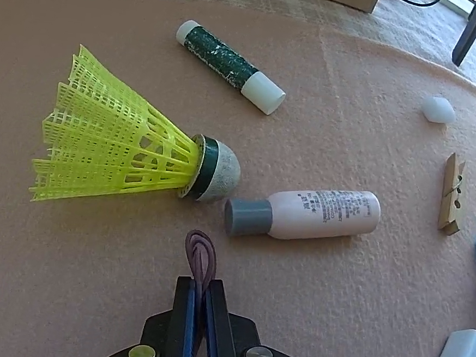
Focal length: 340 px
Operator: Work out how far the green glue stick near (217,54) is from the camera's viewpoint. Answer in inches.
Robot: 6.6 inches
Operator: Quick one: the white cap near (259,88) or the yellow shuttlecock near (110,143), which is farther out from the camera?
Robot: the white cap
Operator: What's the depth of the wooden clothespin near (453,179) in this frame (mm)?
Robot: 168 millimeters
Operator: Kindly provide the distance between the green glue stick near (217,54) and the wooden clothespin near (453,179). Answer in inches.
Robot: 6.5 inches
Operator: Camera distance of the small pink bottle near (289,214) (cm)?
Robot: 13.2 centimeters
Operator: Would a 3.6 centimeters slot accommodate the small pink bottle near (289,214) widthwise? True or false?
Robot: true
